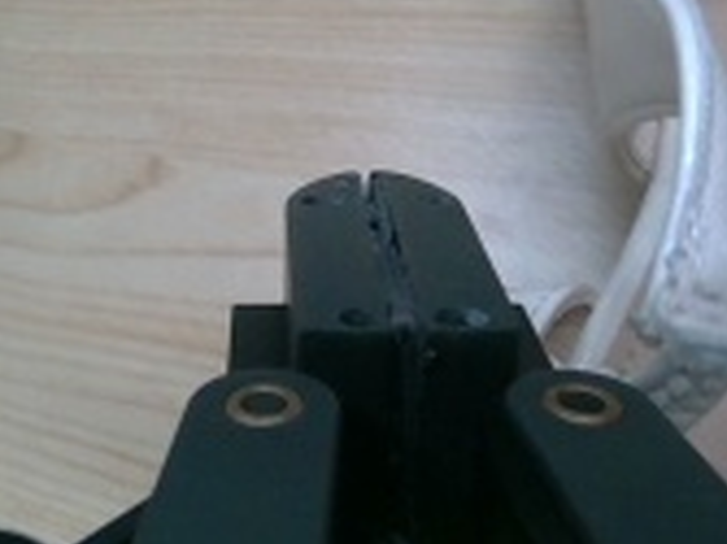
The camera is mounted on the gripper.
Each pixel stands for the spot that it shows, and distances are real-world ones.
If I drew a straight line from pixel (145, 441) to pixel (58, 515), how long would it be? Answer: 0.9 inches
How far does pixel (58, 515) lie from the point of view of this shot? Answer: 6.9 inches
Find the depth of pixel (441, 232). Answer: 4.0 inches
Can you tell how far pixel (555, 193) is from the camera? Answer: 6.4 inches
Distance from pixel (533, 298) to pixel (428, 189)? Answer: 1.7 inches
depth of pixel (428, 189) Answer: 4.8 inches
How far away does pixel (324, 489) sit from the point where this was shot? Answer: 2.6 inches
